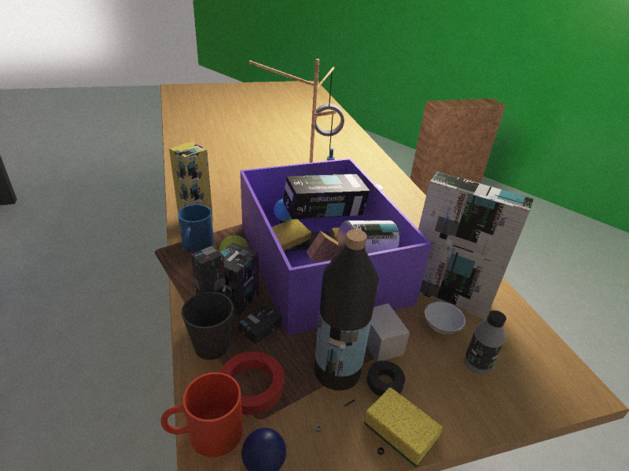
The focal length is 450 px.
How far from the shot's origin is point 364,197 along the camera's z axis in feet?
3.503

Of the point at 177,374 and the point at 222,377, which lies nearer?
the point at 222,377

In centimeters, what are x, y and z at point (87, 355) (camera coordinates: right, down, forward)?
(-96.9, 51.6, 190.4)

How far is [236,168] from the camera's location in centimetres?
147.3

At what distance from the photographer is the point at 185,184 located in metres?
1.093

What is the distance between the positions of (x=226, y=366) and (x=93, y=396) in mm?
1253

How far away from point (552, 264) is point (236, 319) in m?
2.323

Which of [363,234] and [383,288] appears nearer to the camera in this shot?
[363,234]

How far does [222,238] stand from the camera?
115.1cm

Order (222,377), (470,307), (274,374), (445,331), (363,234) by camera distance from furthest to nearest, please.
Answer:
(470,307) > (445,331) > (274,374) > (222,377) > (363,234)

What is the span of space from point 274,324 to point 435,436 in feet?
1.176

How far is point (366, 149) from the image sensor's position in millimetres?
1659

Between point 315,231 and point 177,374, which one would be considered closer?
point 177,374

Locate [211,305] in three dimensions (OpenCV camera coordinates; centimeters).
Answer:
(-19.7, 13.4, 85.1)

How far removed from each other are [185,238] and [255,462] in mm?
551

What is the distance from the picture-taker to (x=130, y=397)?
1756 mm

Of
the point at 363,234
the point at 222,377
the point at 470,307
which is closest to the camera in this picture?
the point at 363,234

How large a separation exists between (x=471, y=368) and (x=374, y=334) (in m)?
0.197

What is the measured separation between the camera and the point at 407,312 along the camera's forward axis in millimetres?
971

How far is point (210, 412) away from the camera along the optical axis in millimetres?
745

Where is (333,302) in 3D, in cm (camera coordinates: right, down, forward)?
(3.0, 10.3, 68.5)

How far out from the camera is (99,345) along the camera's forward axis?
76.86 inches

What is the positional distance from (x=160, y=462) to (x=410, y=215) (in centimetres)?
121.1
